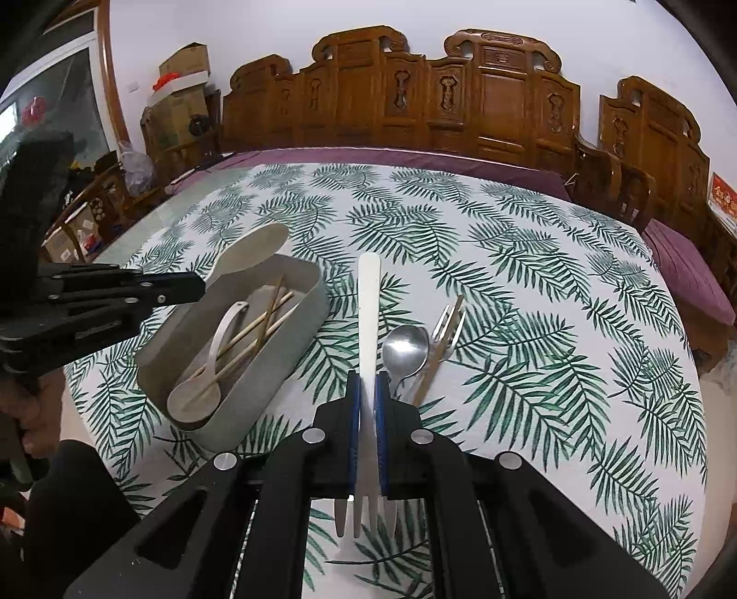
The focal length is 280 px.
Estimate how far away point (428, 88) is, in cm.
96.3
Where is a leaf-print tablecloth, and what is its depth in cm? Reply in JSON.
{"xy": [530, 277], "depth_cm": 33.2}
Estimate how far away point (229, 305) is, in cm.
31.6
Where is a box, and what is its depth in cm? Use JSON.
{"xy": [295, 323], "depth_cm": 25.2}
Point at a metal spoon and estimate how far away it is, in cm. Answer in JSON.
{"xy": [406, 346], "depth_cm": 25.0}
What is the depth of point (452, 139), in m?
1.045
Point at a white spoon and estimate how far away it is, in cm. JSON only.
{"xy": [203, 392], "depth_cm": 23.6}
